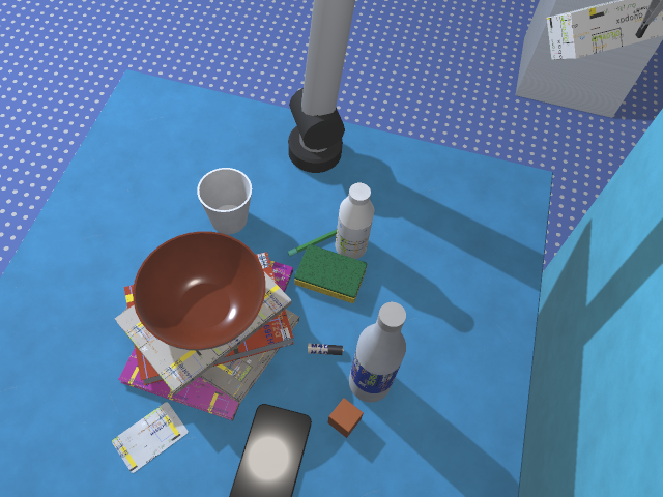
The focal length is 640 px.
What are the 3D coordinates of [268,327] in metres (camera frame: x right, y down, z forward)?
(-0.087, 0.110, 0.882)

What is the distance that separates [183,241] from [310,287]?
0.205m

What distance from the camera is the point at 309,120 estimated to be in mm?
986

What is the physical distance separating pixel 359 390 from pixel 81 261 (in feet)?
1.538

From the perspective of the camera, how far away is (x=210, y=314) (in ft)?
2.850

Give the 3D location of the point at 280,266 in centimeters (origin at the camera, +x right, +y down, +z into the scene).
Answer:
(-7.8, 2.8, 97.4)

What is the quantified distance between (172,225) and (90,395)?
28.8cm

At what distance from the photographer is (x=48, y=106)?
220.3 centimetres

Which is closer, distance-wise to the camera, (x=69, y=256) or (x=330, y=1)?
(x=330, y=1)

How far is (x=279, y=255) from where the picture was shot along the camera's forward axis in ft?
3.276

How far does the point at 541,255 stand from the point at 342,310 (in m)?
0.339

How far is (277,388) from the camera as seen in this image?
0.891 metres

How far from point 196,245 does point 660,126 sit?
701 mm

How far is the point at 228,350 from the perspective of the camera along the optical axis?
85.1 cm

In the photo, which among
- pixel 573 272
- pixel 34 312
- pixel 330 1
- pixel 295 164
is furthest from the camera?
pixel 573 272

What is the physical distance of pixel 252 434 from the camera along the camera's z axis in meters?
0.849

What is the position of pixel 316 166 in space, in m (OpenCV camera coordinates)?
(-0.025, -0.137, 1.062)

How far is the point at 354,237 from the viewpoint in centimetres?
94.4

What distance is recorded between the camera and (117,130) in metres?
1.104

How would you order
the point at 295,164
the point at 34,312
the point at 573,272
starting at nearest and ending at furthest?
1. the point at 34,312
2. the point at 295,164
3. the point at 573,272

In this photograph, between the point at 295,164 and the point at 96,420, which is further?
the point at 295,164

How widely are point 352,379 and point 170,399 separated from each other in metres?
0.252
